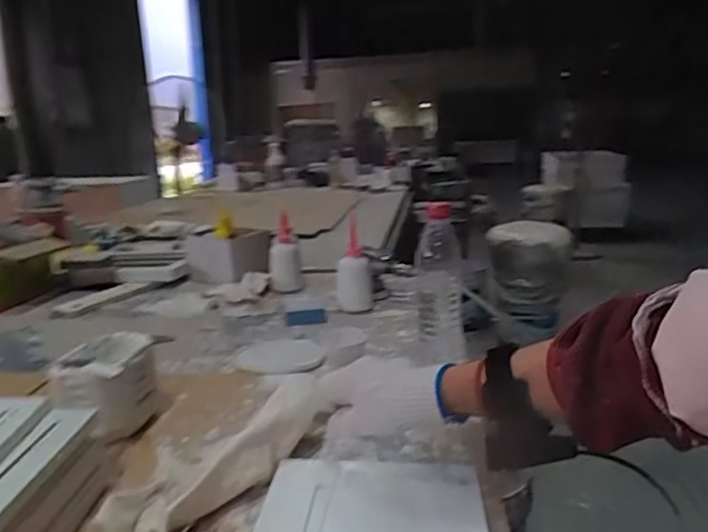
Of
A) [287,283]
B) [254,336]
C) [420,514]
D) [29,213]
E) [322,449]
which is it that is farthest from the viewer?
[29,213]

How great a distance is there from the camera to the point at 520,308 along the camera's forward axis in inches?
109.44

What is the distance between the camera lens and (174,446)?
60.7 centimetres

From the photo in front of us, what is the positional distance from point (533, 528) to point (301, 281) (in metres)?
0.78

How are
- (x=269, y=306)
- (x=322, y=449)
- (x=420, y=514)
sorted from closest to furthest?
(x=420, y=514) → (x=322, y=449) → (x=269, y=306)

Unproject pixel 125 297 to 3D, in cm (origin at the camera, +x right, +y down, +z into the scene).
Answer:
(-44.4, 6.2, 118.2)

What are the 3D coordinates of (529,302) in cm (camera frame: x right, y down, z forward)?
(79.2, 16.4, 274.5)

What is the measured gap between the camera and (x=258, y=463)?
53.4cm

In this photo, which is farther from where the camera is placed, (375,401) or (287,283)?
(287,283)

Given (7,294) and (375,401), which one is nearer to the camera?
(375,401)

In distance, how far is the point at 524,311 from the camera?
2790 mm

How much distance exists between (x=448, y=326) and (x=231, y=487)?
0.36m

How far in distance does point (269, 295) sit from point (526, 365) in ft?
2.47

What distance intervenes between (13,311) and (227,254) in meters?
0.43

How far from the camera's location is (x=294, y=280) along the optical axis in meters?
1.25

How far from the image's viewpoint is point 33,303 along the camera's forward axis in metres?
1.16

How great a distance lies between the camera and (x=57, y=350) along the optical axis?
3.060ft

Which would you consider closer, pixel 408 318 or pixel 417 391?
pixel 417 391

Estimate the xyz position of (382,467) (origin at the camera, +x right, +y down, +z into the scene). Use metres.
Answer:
(0.025, 0.180, 0.542)

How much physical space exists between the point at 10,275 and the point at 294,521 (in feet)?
2.86

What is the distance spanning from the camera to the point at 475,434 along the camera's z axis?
593 millimetres

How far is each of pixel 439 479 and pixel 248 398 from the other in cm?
28.1

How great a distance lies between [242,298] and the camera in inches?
43.21
